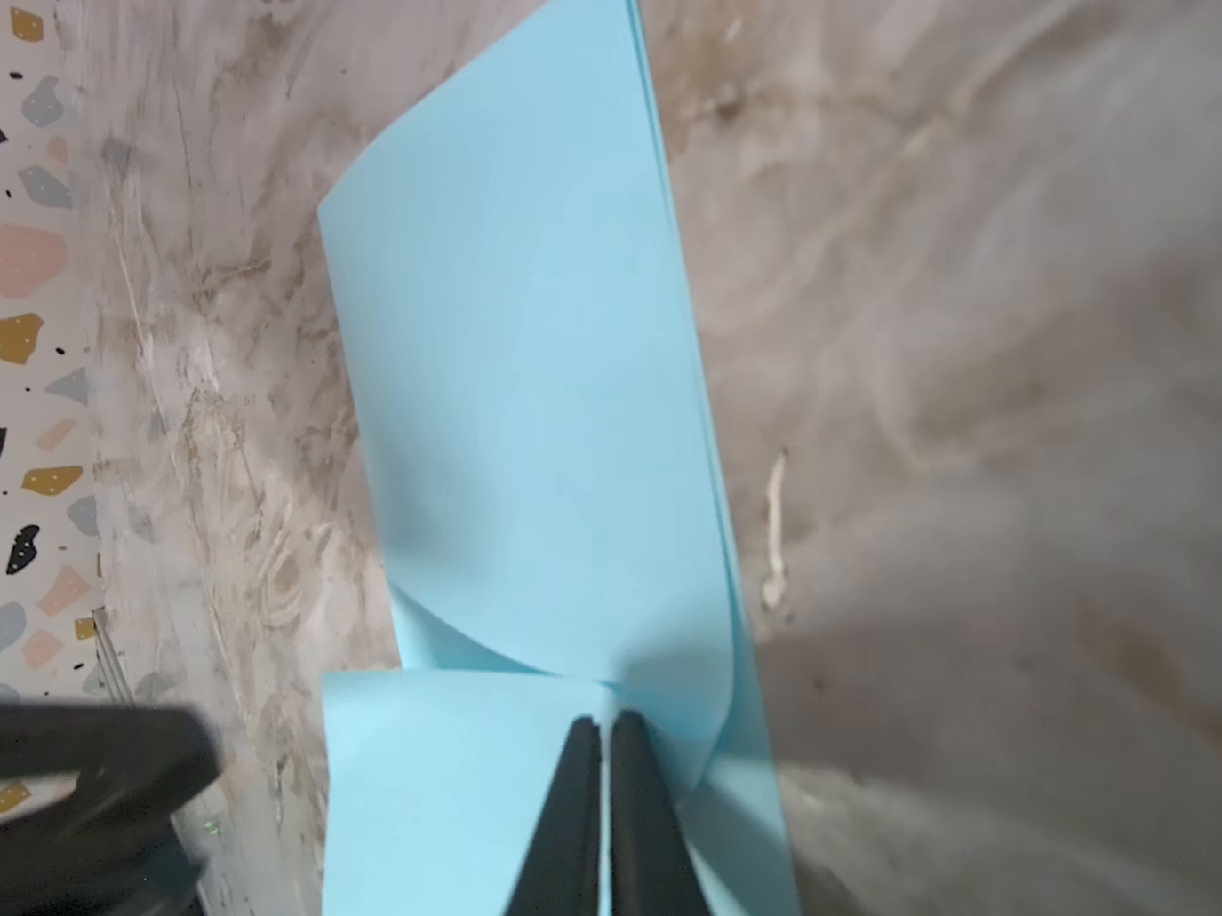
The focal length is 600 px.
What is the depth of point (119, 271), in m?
0.35
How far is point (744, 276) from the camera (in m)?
0.08
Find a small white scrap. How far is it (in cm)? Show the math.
Location: (776, 474)
Edges: (774, 461), (774, 610)
Size in pixels = 610 − 461 = 149 px
True size ≈ 1.8 cm
Distance from the camera = focal length × true size ÷ size in pixels = 600 × 1.8 ÷ 149 = 7.2 cm
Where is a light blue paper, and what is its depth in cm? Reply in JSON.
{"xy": [498, 219], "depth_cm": 10.8}
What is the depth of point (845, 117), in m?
0.07
